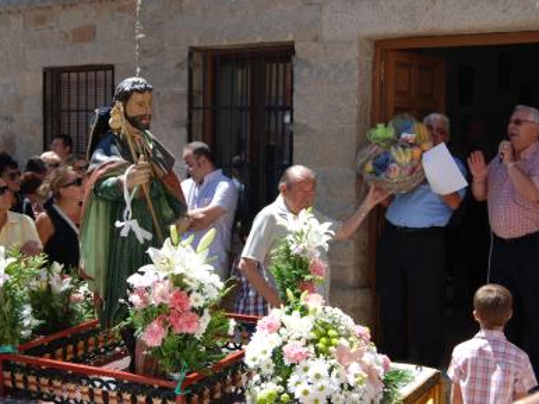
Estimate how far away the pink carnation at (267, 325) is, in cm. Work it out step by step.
Edge pixels: (256, 324), (281, 324)
Real size ≈ 10.1 cm
Size in pixels = 281 − 256 = 25 px
Focal length ≈ 820 px
Depth = focal length × real size / size in pixels = 820 × 10.1 / 25 = 331.3 cm
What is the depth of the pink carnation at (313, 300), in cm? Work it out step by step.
Edge pixels: (304, 301), (325, 301)
Real size ≈ 8.8 cm
Size in pixels = 325 − 304 = 21 px
Depth = focal length × real size / size in pixels = 820 × 8.8 / 21 = 343.6 cm
